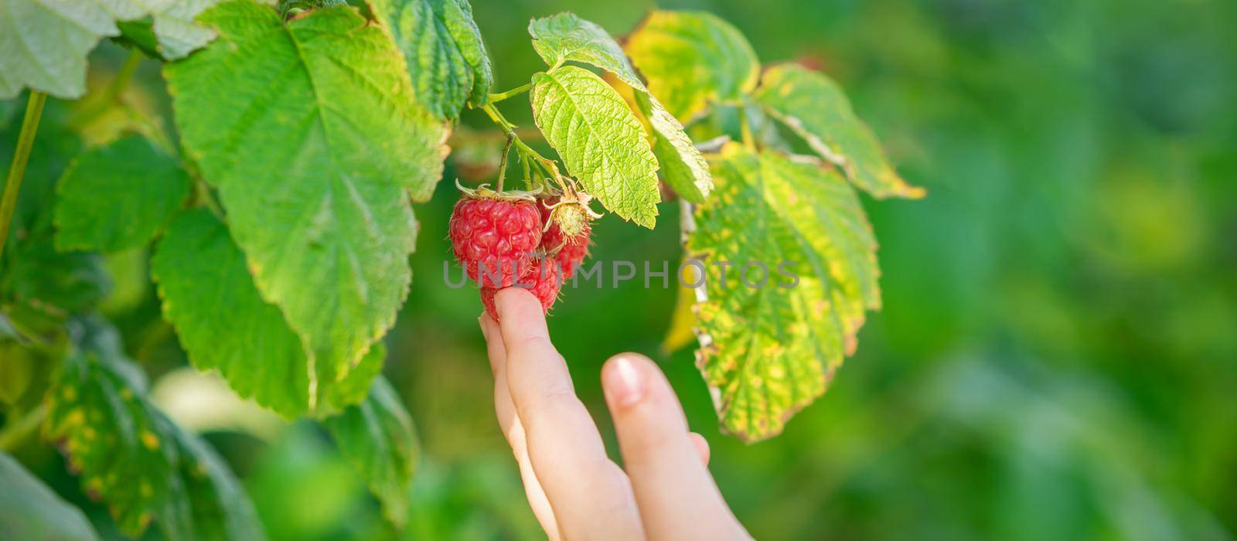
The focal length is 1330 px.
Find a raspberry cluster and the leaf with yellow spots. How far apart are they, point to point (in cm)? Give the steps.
Raspberry cluster: pixel (519, 243), depth ~ 26.1 cm
Leaf with yellow spots: pixel (778, 284), depth ~ 31.0 cm
Offset in the image plane ~ 5.8 cm
Depth offset = 31.0 - 26.1 = 4.9 cm
Total distance = sqrt(offset in the image plane**2 + depth offset**2) = sqrt(5.8**2 + 4.9**2) = 7.6 cm
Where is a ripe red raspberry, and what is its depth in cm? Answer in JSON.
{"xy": [494, 236], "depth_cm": 26.3}
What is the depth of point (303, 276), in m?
0.222
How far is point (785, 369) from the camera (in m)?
0.304
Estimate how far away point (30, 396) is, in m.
0.377
